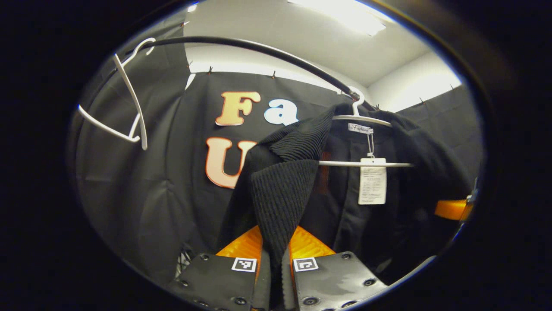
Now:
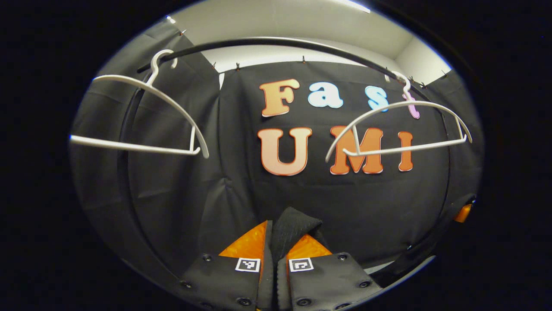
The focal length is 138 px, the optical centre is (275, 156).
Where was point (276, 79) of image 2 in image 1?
[240, 89]
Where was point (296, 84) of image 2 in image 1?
[258, 98]
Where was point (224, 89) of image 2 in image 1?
[188, 90]
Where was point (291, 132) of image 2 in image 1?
[240, 144]
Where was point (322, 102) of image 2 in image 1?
[278, 119]
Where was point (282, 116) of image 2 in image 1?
[235, 127]
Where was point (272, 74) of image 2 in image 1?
[238, 84]
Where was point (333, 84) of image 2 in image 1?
[293, 103]
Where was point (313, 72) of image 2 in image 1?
[278, 88]
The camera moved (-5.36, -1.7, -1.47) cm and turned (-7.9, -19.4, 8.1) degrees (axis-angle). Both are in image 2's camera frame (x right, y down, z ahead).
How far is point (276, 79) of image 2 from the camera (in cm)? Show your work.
In image 1: (240, 89)
Lens distortion: too large to triangulate
Depth: about 88.1 cm
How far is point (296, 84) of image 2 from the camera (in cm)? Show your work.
In image 1: (258, 98)
Lens distortion: too large to triangulate
Depth: about 84.4 cm
